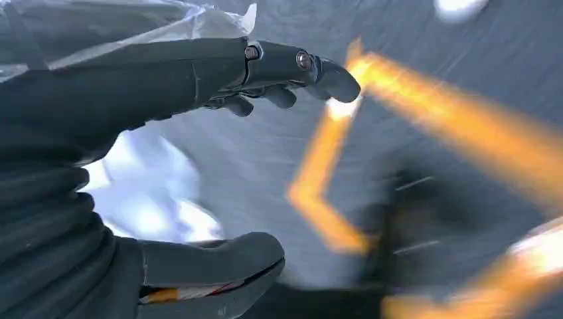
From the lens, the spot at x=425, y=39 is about 22.7 cm away.
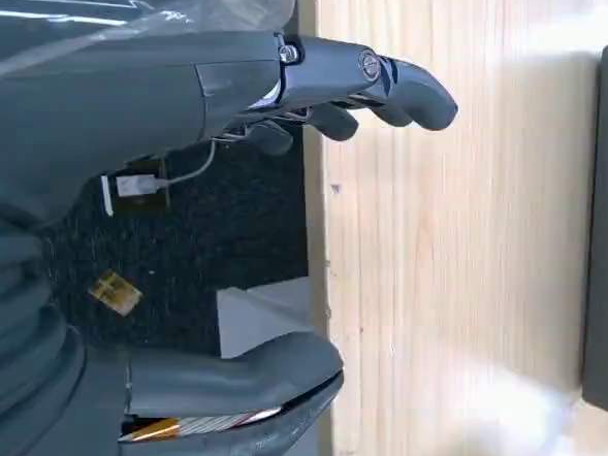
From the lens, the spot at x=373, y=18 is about 23.5 cm away.
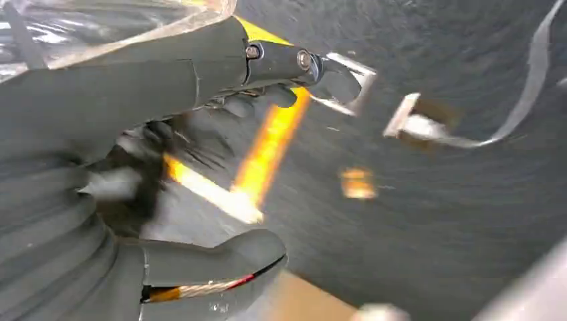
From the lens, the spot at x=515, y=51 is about 32.1 cm away.
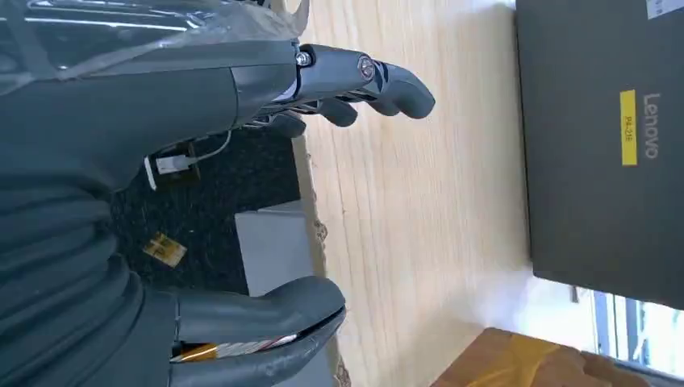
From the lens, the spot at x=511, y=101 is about 41.4 cm away.
